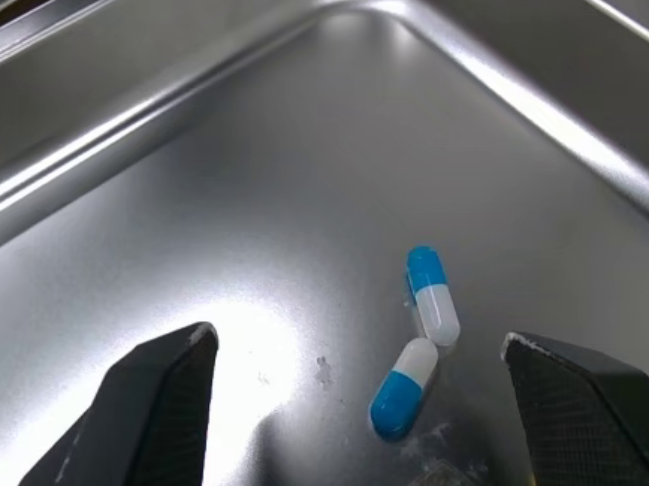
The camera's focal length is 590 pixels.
The blue-white capsule @ (395, 407) appears at a camera distance of 117 mm.
End to end, the blue-white capsule @ (395, 407) spans about 23 mm.
